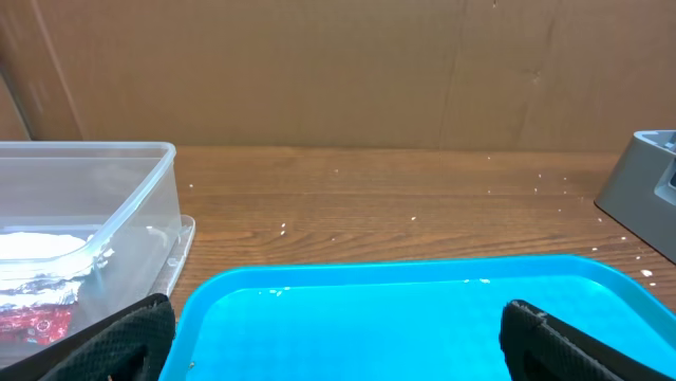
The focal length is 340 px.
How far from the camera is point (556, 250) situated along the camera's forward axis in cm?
38.4

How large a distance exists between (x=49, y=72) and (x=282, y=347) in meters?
0.614

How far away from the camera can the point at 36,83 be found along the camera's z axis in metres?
0.569

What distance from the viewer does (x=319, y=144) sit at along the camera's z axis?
622 mm

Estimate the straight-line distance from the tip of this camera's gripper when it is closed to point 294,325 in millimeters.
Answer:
207

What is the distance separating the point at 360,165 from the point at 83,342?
1.661ft

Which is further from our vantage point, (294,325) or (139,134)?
(139,134)

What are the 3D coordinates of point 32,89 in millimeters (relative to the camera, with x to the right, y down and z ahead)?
(-520, -172, 574)

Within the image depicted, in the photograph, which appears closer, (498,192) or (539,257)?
(539,257)

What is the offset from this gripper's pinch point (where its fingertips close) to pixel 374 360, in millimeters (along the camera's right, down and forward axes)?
(27, 94, 163)

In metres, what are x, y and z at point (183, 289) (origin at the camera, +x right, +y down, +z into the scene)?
(-0.145, 0.091, 0.317)

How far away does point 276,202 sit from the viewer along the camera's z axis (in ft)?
1.494

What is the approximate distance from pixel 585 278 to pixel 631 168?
0.186 meters

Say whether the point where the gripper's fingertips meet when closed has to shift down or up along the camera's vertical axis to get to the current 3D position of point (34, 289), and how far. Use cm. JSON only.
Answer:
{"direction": "down", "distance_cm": 2.5}

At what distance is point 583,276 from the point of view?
1.120ft

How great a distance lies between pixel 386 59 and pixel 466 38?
0.128m

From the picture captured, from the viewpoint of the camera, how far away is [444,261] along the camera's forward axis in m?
0.342

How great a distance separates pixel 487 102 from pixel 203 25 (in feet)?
1.563

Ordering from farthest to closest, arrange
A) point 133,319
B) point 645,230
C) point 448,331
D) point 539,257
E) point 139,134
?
point 139,134
point 645,230
point 539,257
point 448,331
point 133,319

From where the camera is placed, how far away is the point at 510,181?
20.73 inches

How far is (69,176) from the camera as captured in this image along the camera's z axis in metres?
0.362

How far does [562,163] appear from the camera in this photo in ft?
1.939

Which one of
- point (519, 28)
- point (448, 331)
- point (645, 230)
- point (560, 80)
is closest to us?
point (448, 331)

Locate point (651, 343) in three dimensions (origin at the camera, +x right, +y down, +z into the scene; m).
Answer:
(0.256, 0.125, 0.280)

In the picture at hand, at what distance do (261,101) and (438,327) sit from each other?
454 millimetres

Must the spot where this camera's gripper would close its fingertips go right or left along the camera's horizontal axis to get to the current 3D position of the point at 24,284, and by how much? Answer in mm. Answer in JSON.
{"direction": "left", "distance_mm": 186}

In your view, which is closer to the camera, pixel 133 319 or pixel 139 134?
pixel 133 319
